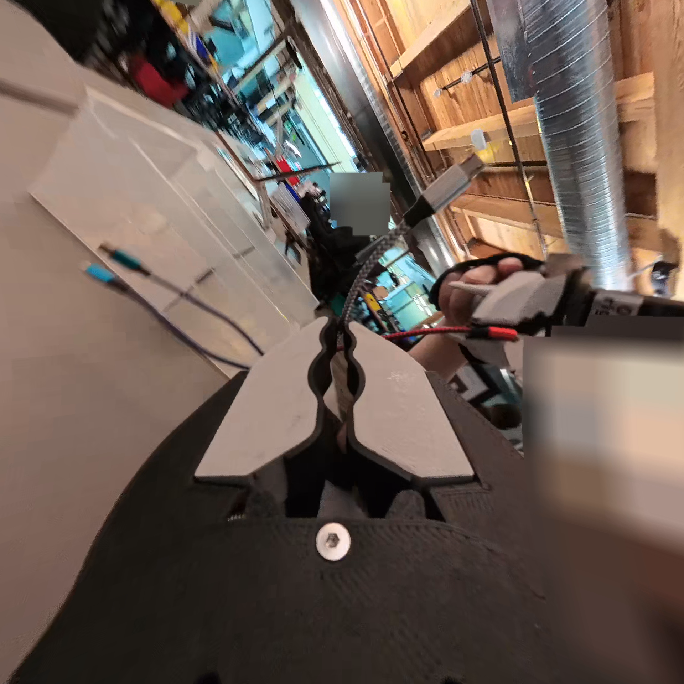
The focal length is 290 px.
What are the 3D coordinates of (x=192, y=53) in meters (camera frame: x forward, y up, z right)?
(3.044, 3.062, -1.581)

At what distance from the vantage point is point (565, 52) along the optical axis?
174.0cm

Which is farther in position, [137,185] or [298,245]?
[298,245]

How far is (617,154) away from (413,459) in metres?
3.107

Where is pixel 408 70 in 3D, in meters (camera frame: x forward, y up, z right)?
(4.939, 4.675, 1.137)

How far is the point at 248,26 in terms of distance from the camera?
469.5cm

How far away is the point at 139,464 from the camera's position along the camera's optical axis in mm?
190

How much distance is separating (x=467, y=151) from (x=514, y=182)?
1.079 m

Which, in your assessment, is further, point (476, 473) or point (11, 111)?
point (11, 111)

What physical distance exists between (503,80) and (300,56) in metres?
3.706

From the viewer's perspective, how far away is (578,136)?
199.3cm

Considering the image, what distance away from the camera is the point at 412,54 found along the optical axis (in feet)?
12.852

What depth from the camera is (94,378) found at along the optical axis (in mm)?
199

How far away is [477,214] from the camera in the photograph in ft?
16.294

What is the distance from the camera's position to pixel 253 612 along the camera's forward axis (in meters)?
0.042

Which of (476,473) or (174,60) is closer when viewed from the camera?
(476,473)

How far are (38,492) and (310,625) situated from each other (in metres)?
0.180
